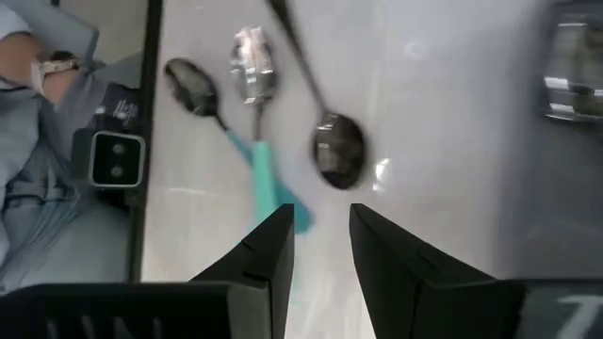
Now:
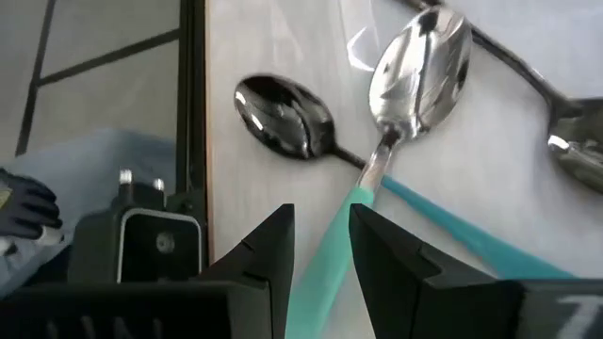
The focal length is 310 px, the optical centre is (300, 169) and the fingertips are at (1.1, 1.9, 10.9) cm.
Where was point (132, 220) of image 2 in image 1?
[101, 137]
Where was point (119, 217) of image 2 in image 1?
[92, 135]
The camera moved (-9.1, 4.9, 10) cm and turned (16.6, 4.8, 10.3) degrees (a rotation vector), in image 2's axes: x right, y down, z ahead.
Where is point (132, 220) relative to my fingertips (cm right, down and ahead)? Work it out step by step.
Match in image 1: (101, 137)
Lens distortion: too large to triangulate
Depth by eye ≈ 11.8 cm
Right of the camera = (x - centre x) * depth / focal length = (132 - 300) * 11.8 / 310 = -6.4 cm
Down from the camera = (y - centre y) * depth / focal length = (220 - 169) * 11.8 / 310 = 1.9 cm
From the fingertips = (right, down, depth) - fingertips = (-6.4, 1.9, 11.8) - (1.1, 1.9, 10.9) = (-7.5, 0.0, 0.9) cm
Would the fingertips close on that exact spot? no
